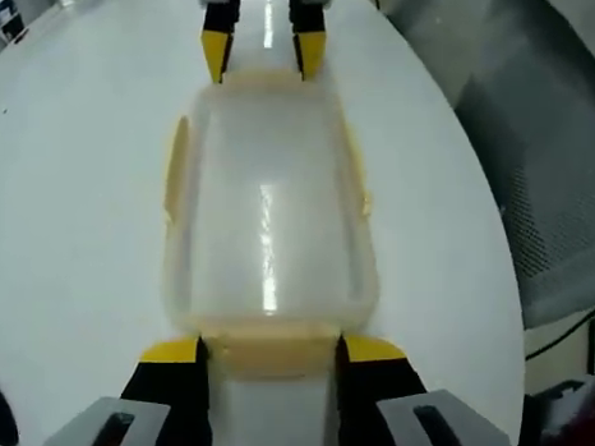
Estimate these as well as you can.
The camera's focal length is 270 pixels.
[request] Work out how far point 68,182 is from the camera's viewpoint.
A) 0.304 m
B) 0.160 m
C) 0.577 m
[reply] B
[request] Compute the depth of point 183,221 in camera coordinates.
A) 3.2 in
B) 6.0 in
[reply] B
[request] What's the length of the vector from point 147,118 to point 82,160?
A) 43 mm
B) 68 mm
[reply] B
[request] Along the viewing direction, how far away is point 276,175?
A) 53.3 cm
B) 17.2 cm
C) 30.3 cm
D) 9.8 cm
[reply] B
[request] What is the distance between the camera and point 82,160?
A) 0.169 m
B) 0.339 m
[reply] A
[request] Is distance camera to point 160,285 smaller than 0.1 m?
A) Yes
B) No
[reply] B
